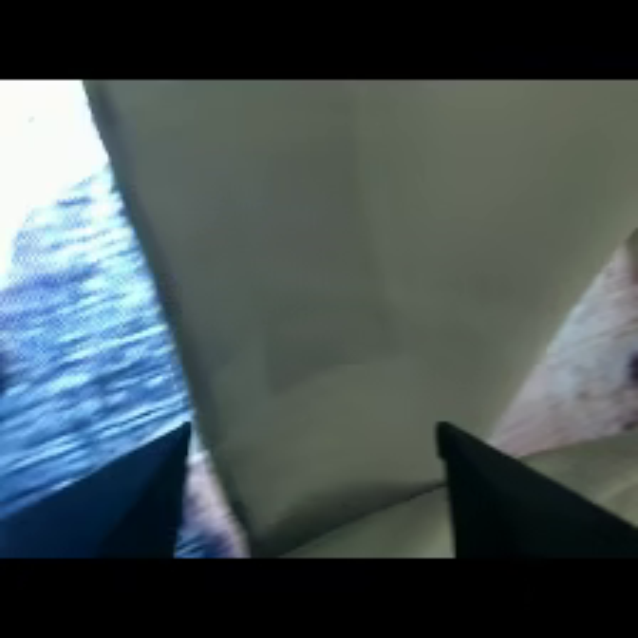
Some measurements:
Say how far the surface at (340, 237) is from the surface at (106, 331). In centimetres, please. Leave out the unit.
6.1
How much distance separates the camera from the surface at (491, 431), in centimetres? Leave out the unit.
20.7
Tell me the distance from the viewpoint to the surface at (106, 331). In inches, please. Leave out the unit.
5.9
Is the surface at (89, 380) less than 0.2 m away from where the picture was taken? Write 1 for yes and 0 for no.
1
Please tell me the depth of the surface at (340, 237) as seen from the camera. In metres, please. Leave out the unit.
0.170
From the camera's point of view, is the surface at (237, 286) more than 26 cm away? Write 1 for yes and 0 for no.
0
